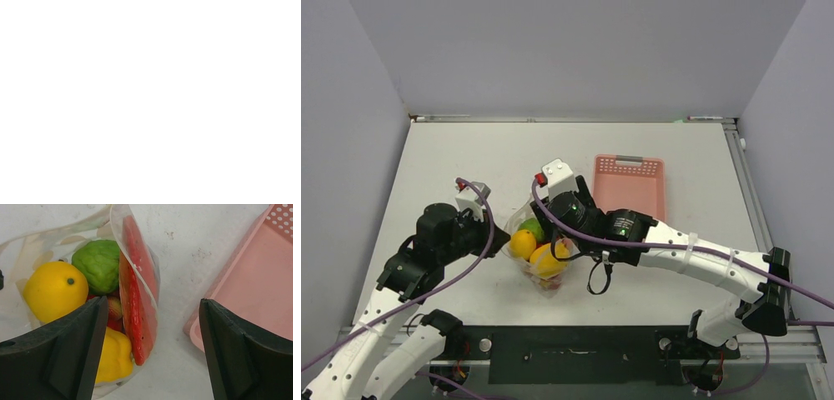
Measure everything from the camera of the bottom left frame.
> So if I just push forward from here, do I pass within 2 inches of the lemon @ <55, 290>?
No.
> The green round fruit @ <99, 265> — how far ahead of the fingertips along the approach axis?
Around 4.0 inches.
> I need the approach-axis distance from the fingertips to the lemon @ <55, 290>.
Around 1.9 inches.
